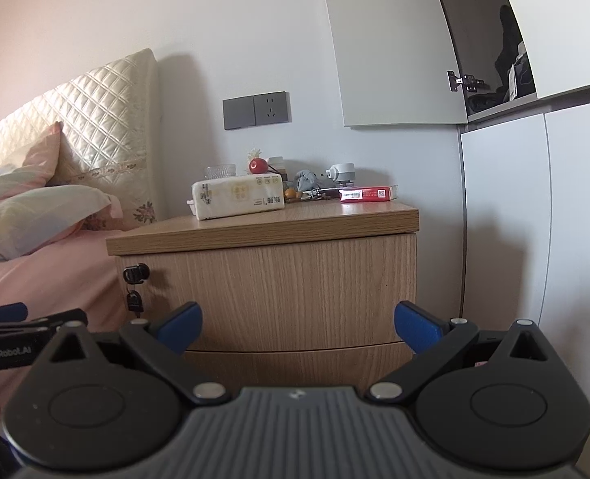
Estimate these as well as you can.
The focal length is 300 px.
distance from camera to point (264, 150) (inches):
29
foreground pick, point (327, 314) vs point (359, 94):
point (327, 314)
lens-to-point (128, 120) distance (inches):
25
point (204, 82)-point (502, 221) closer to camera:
point (502, 221)
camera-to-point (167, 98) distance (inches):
29
